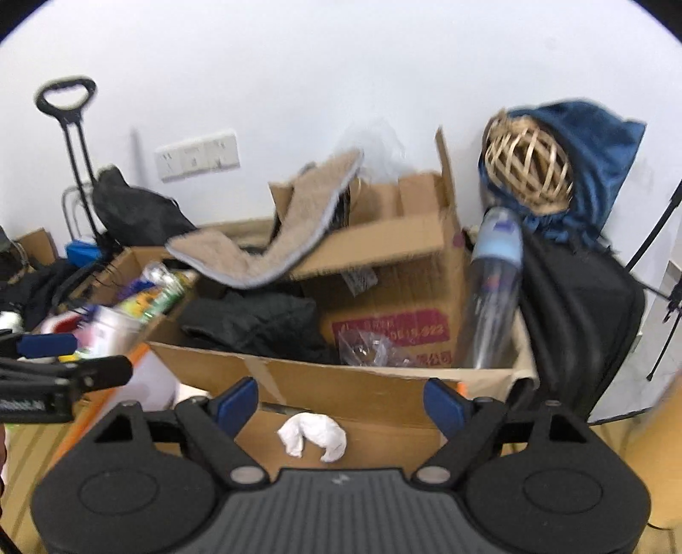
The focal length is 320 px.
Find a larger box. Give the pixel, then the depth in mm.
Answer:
[384, 273], 395 mm

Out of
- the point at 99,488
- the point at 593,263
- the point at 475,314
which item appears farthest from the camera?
the point at 593,263

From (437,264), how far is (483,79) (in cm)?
50.5

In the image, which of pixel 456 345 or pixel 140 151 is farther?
pixel 140 151

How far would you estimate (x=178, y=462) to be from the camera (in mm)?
55

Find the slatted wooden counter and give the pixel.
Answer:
[30,452]

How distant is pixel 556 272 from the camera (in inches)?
12.85

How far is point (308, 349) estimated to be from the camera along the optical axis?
31.5cm

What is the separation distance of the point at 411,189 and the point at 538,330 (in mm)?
374

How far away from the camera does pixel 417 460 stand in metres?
0.249

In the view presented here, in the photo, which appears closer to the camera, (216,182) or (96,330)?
(96,330)

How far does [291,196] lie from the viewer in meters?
0.490

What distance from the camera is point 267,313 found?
0.302m

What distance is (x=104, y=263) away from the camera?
0.549m

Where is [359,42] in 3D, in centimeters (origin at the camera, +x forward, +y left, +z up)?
(50.0, -3.8, 56.6)

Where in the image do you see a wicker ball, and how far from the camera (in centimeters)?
(529,162), 45.8 centimeters

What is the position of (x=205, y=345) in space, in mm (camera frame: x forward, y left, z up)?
(343, 158, -43)

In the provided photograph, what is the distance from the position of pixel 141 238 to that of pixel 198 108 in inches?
14.10

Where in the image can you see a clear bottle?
[495,290]

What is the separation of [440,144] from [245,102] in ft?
1.657

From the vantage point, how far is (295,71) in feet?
1.815
